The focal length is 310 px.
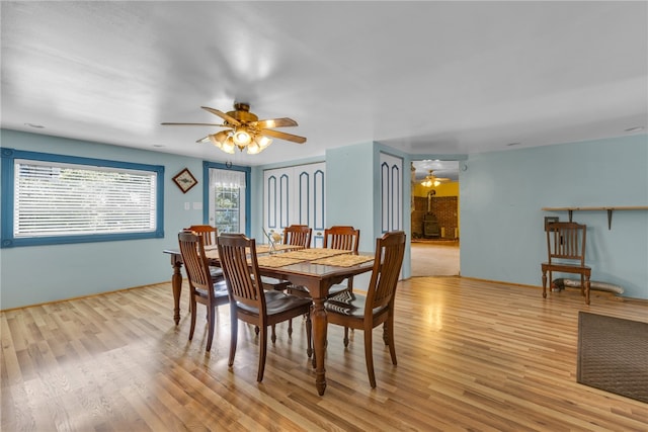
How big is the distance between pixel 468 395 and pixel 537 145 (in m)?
4.16

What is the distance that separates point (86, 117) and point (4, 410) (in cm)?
269

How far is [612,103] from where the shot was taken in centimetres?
291

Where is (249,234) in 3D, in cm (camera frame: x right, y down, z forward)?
(-156, 38, 649)

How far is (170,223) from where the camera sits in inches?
205

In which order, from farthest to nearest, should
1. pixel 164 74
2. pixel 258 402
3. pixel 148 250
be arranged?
pixel 148 250
pixel 164 74
pixel 258 402

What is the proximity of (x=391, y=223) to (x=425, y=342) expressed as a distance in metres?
2.48

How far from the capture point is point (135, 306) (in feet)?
12.6

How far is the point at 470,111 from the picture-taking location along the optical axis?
10.3ft

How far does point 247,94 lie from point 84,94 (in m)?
1.39

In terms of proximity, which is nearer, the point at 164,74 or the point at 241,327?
the point at 164,74

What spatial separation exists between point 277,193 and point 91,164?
300 centimetres

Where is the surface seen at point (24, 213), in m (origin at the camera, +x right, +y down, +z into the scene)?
(-3.72, -0.03, 3.85)

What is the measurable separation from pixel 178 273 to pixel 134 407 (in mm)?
1518

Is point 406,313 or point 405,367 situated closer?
point 405,367

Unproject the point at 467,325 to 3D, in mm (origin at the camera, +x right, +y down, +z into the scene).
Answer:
(1451, 1107, 3133)

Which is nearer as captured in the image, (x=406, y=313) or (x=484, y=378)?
(x=484, y=378)

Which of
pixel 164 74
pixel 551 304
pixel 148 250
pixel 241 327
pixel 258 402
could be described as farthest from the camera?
pixel 148 250

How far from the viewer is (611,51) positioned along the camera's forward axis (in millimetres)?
1979

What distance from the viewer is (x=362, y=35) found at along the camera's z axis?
5.90 feet

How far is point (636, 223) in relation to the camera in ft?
13.4

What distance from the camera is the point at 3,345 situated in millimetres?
2682

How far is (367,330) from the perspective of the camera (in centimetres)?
203
